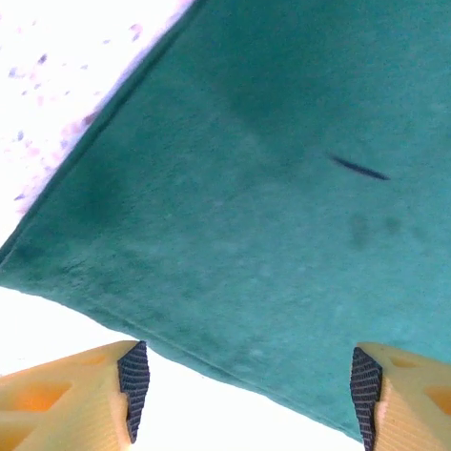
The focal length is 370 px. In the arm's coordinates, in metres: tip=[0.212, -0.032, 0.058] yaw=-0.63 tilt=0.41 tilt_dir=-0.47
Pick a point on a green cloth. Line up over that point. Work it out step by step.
Green cloth: at (200, 226)
Spot straight below the gripper: (196, 270)
Offset right in the image: about 0.003 m
Offset up in the image: about 0.017 m
Image right, in the arm's axes = (cos(yaw), sin(yaw)) = (cos(-0.63), sin(-0.63)) = (0.808, -0.589)
Image up, in the arm's axes = (-sin(yaw), cos(yaw)) = (0.589, 0.808)
Move = offset right * image right + offset up * image up = 0.003 * (0.808, -0.589) + 0.017 * (0.589, 0.808) = (0.012, 0.012) m
Goal = tip + move = (0.212, -0.032) + (0.012, 0.012) = (0.224, -0.020) m
Distance to move = sqrt(0.012^2 + 0.012^2) = 0.017 m
Lined up to begin with (within 0.02 m)? 0.017 < 0.02, so yes
